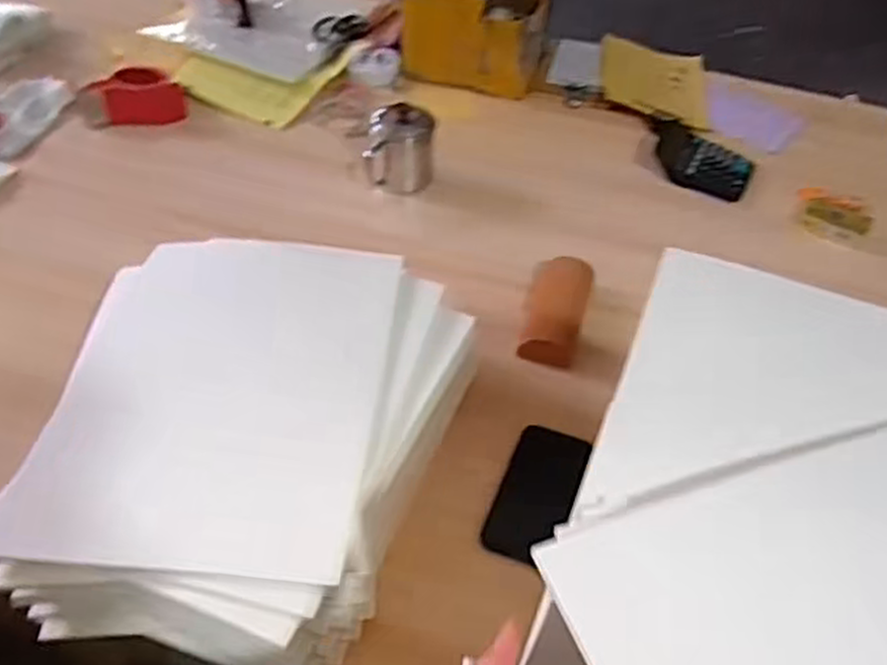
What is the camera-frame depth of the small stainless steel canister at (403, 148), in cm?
110.3
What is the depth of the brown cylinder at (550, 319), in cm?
94.6
